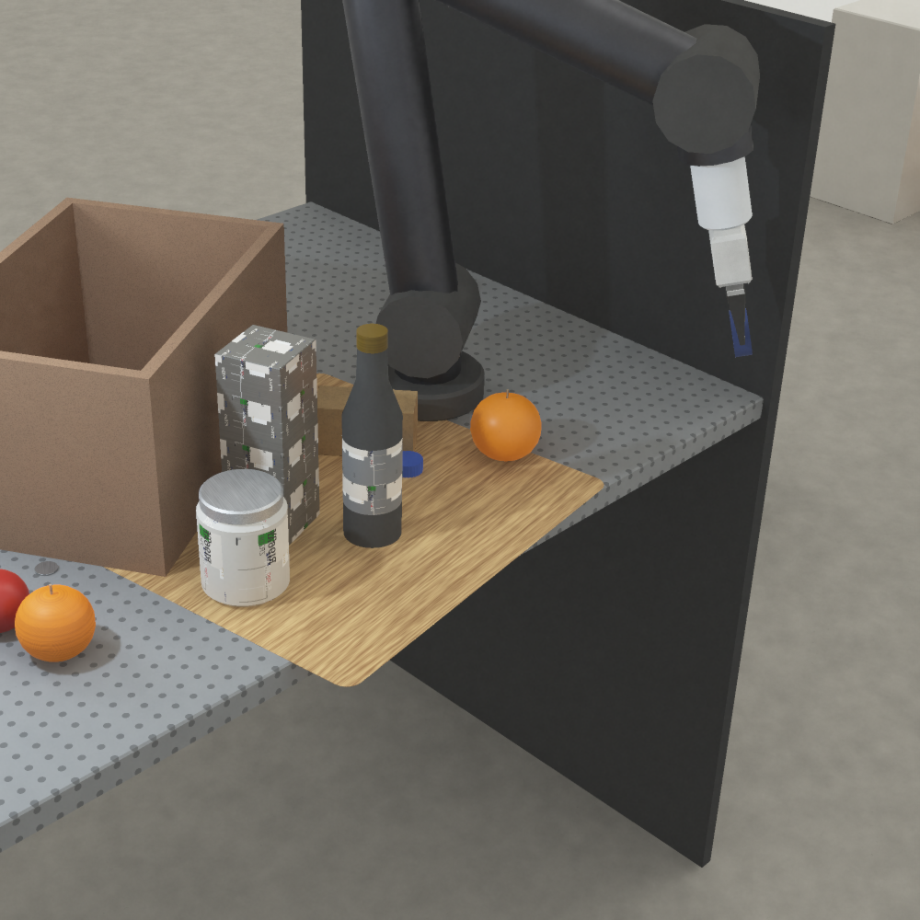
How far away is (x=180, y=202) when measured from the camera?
4.399 meters

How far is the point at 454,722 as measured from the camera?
2557mm

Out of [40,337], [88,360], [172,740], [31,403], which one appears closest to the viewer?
[172,740]

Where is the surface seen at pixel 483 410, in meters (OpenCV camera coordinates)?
(0.026, -0.054, 1.730)

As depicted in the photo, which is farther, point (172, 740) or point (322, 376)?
point (322, 376)

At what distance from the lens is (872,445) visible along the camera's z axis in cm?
335.4

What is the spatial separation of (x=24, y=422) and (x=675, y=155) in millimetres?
827

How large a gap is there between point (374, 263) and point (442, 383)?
42.5 cm

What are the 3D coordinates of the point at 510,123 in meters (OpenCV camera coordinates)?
(0.065, -0.433, 2.041)

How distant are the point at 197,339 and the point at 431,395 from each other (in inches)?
13.78

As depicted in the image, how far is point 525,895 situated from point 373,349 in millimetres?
1046

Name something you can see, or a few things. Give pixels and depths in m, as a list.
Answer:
- jar (243, 537): 1.468 m
- box (272, 415): 1.526 m

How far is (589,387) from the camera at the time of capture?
1.913 m

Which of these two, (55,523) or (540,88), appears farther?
(540,88)

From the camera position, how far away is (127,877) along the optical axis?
225.3cm

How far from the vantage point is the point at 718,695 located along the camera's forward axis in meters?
2.144

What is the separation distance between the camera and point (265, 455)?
1.554 m

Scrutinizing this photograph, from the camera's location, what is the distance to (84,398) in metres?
1.469
